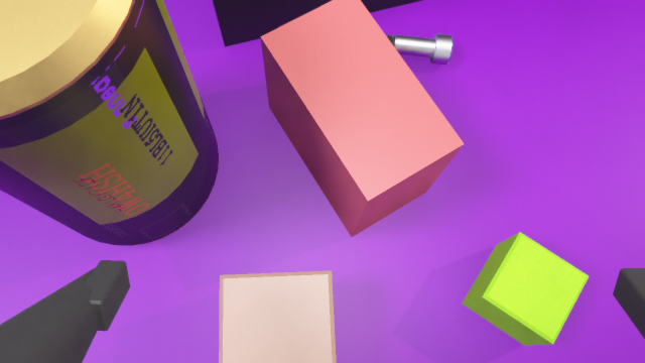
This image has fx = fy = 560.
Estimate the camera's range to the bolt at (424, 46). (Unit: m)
0.231 m.
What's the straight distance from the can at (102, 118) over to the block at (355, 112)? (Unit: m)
0.079 m.
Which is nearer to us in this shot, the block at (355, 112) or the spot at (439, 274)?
The block at (355, 112).
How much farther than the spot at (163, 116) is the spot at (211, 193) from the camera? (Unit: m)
0.077 m.
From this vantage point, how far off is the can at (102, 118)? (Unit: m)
0.118 m.
